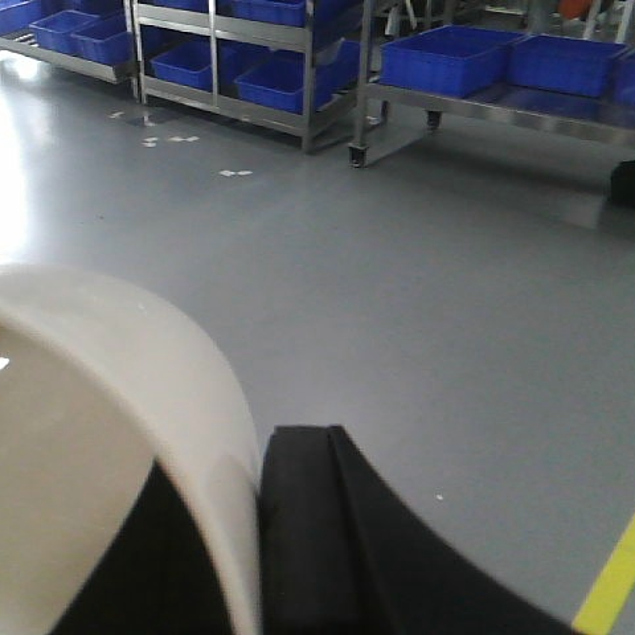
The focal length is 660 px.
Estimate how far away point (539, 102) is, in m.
2.487
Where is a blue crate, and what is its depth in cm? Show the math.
Position in the image: (565, 65)
Opposite edges: (510, 58), (611, 71)
Size in pixels = √((611 − 510)² + (71 − 58)²) = 102 px
True size ≈ 38.3 cm
Depth = focal length × true size / size in pixels = 660 × 38.3 / 102 = 247.8 cm
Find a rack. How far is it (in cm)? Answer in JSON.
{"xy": [594, 119], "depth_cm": 229.8}
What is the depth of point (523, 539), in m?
1.276
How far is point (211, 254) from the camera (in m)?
2.300
